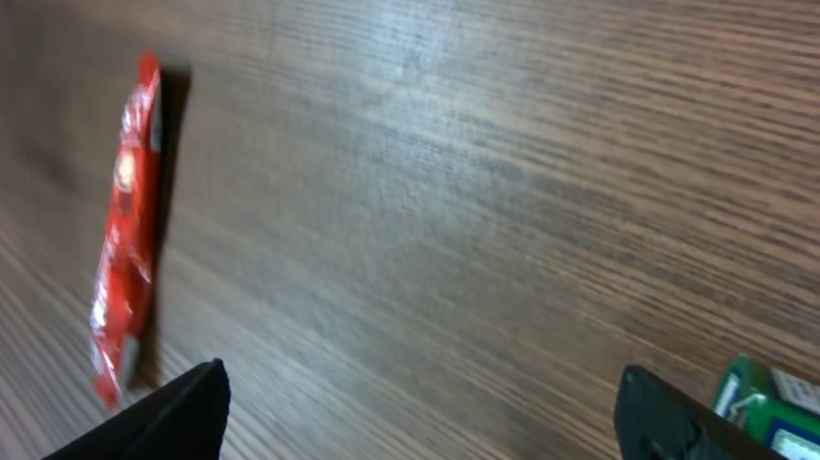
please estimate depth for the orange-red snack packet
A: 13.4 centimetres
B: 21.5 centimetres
B
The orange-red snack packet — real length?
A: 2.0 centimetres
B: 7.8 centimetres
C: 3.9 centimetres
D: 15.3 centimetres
D
